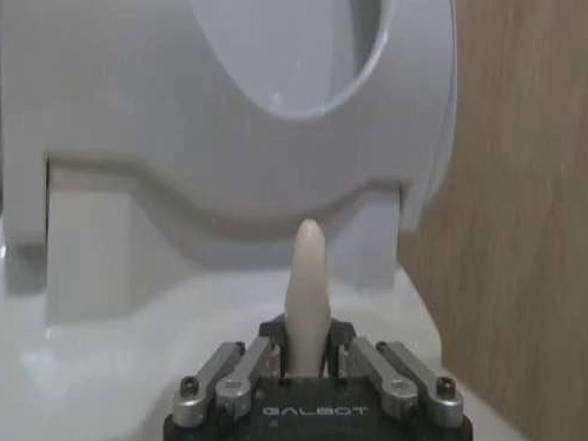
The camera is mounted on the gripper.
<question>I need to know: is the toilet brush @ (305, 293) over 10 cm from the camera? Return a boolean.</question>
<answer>True</answer>
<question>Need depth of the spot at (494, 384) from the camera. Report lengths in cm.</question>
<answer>65.4 cm.</answer>
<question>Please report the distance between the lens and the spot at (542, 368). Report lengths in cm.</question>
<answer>59.2 cm.</answer>
